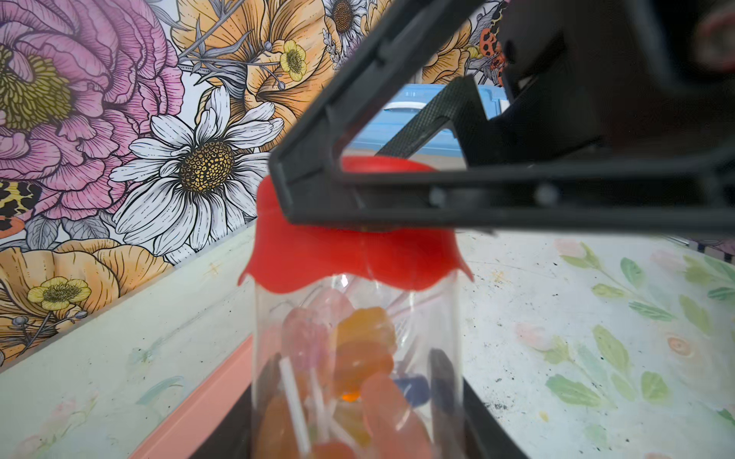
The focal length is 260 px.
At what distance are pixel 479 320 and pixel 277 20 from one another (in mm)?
574

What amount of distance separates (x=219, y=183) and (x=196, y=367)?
0.309 metres

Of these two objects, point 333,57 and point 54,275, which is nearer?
point 54,275

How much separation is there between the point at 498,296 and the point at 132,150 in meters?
0.600

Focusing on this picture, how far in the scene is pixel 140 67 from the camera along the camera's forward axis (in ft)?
1.217

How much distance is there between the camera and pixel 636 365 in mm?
304

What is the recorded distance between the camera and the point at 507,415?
28.3 centimetres

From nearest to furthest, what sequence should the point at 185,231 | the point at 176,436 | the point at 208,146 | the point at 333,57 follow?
the point at 176,436, the point at 208,146, the point at 185,231, the point at 333,57

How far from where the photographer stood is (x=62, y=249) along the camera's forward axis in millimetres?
393

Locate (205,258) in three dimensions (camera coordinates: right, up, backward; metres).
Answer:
(-0.298, -0.066, -0.498)

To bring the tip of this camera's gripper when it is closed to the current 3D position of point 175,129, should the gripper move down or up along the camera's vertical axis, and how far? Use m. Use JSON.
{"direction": "up", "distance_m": 0.194}

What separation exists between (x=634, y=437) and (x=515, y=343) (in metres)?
0.119

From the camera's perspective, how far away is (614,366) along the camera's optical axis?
0.306 meters

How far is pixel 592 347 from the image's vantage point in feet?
1.059

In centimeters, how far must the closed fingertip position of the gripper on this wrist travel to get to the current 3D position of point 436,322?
3.7

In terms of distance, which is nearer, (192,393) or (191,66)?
(192,393)

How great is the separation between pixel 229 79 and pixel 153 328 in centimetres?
40.2

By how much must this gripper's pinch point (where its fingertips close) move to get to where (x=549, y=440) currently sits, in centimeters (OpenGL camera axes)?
(19.6, -16.0, -17.0)

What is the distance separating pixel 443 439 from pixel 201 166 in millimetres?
541

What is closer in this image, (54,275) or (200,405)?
(200,405)

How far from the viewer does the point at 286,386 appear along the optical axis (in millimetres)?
62

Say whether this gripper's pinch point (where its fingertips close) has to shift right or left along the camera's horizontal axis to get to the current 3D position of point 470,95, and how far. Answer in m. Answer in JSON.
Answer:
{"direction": "right", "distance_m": 0.049}

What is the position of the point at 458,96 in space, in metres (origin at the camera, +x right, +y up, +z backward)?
(0.044, 0.052, -0.115)

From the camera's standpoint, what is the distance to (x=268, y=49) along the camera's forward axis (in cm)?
47.2

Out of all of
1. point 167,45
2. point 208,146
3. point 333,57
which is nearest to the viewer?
point 167,45

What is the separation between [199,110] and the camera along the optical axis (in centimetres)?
44.0

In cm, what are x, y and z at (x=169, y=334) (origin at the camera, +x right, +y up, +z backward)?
(-28.7, -16.0, -39.0)
